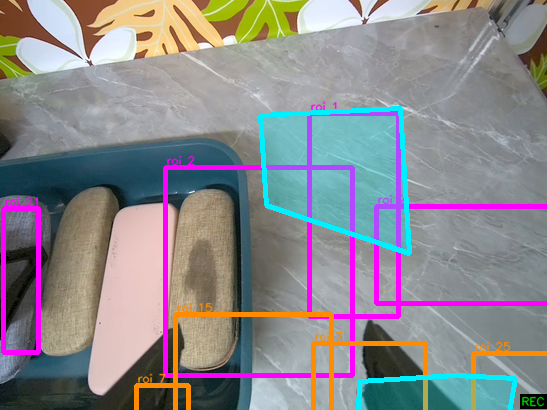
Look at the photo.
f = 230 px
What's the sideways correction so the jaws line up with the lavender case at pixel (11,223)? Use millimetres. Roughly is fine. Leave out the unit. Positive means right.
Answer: -262
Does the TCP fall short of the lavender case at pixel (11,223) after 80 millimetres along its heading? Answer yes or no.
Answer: yes
